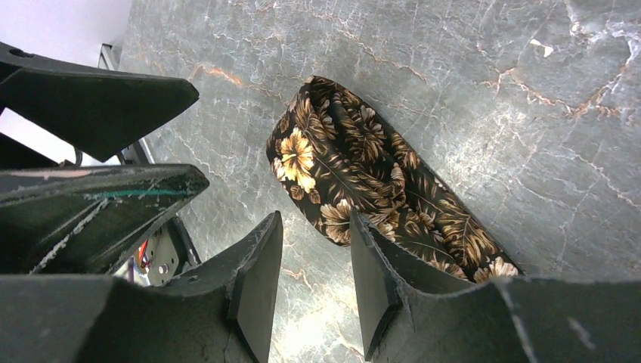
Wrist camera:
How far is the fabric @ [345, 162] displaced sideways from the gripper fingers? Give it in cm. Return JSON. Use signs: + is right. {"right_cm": 1.4}
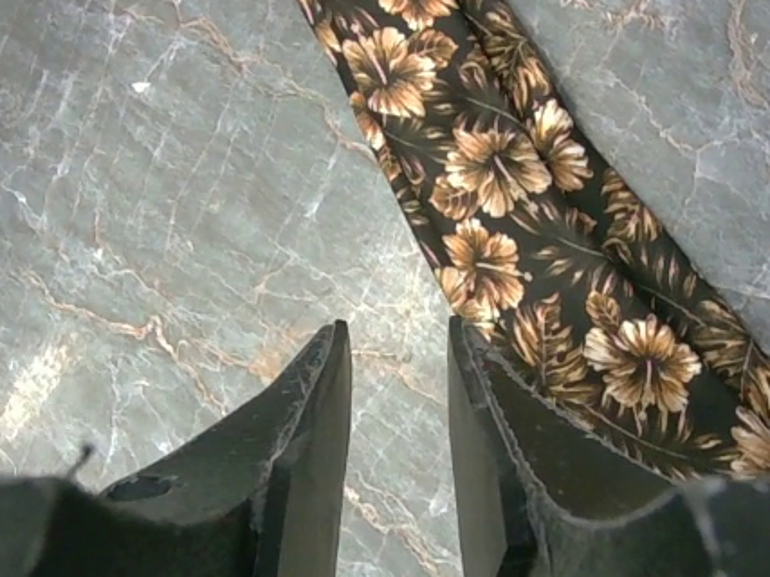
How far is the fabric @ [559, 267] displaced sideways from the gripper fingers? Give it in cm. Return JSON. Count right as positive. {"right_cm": 3.9}
